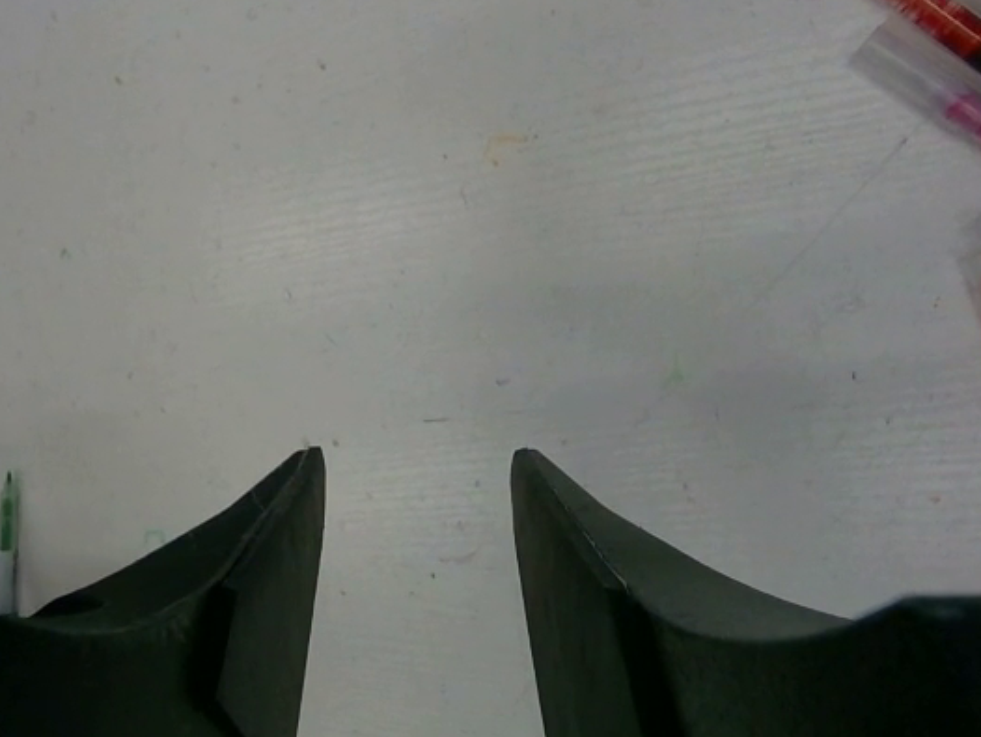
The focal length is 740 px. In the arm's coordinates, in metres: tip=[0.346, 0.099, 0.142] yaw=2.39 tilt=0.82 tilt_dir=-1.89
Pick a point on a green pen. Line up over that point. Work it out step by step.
Green pen: at (8, 502)
Going straight down, the gripper lands at: (569, 338)
Offset right in the picture ≈ -0.309 m
Offset up in the picture ≈ -0.110 m
Picture right, in the arm's axes = (cos(yaw), sin(yaw)) = (cos(2.39), sin(2.39)) = (-0.731, 0.683)
Picture up, in the arm's axes = (-sin(yaw), cos(yaw)) = (-0.683, -0.731)
Move = offset right × picture right + offset up × picture up = -0.309 × (-0.731, 0.683) + (-0.110) × (-0.683, -0.731) = (0.301, -0.131) m
New position = tip + move = (0.346, 0.099) + (0.301, -0.131) = (0.647, -0.032) m
Distance to move = √(0.301² + (-0.131)²) = 0.328 m
Lined up before the move (within 0.02 m)? 0.328 ≥ 0.02, so no
